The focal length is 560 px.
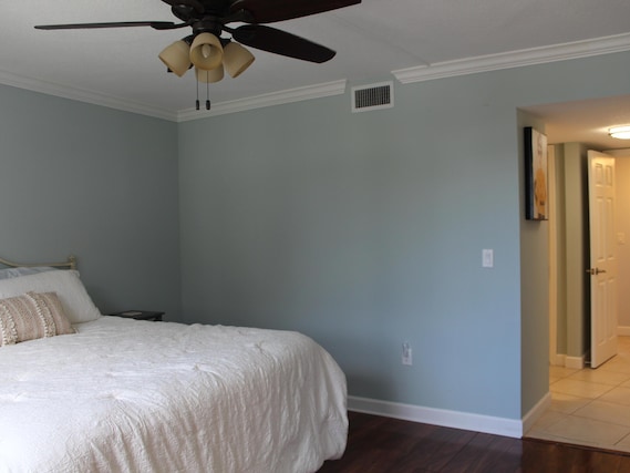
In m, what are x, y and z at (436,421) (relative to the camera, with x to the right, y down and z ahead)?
(0.82, 1.25, 3.79)

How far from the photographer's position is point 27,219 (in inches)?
151

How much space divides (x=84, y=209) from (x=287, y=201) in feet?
5.00

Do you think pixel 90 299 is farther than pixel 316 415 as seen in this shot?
Yes

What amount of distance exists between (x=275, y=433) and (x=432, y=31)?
2.22m

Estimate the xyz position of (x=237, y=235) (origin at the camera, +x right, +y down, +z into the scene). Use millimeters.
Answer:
(-651, -9, 4727)

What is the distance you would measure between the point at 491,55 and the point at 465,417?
2321 mm

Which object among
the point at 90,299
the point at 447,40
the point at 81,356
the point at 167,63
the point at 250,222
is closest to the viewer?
the point at 167,63

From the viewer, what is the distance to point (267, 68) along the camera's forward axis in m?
3.70

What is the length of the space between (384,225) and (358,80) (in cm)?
106

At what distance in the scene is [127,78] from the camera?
3874 mm

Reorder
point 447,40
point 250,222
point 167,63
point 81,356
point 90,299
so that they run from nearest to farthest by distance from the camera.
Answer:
point 167,63 < point 81,356 < point 447,40 < point 90,299 < point 250,222

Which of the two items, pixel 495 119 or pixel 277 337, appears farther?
pixel 495 119

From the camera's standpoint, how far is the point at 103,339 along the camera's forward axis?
119 inches

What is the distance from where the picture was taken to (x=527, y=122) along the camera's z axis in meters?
3.69

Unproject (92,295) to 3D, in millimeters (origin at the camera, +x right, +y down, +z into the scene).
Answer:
(-1678, 443, 4250)

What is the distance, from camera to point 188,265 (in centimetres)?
502

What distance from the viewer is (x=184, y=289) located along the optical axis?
5040mm

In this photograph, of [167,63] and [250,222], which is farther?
[250,222]

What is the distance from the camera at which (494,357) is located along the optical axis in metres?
3.62

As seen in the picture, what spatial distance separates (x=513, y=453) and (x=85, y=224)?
3.32 metres

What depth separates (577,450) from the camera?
333 cm

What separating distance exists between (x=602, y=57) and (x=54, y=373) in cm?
329
